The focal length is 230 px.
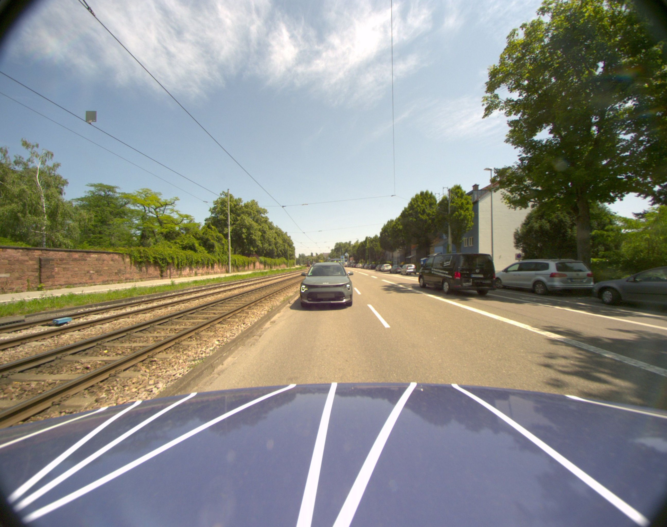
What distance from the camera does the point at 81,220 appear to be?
26.1 metres

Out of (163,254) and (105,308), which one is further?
(163,254)

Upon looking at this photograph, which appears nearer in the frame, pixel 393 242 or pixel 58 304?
pixel 58 304

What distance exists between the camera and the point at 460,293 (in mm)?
9671

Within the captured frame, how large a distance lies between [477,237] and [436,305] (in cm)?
2581

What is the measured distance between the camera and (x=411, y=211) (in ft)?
126

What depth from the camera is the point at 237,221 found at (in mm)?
47374

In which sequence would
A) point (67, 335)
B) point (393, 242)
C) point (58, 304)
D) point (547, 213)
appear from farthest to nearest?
1. point (393, 242)
2. point (547, 213)
3. point (58, 304)
4. point (67, 335)

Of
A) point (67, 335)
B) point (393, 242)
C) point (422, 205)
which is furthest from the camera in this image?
point (393, 242)

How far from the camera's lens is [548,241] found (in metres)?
17.5

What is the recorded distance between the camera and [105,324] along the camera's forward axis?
6.33 metres

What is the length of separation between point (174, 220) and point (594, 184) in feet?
157

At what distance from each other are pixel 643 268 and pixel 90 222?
4658 centimetres

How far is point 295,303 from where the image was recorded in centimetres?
978

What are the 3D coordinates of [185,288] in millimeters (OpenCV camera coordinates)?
(-8845, 1314, 13831)

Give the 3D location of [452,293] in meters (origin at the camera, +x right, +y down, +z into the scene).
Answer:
(6.00, 1.38, 11.93)

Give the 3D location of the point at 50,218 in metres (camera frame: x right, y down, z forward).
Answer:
(-28.46, -4.72, 23.43)

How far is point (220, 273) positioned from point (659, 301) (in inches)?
1330

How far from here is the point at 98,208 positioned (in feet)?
164

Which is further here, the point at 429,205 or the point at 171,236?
the point at 171,236

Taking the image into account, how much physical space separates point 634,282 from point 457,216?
21.1m

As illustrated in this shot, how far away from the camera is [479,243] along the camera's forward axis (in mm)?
29060

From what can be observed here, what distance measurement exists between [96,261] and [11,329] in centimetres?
1025
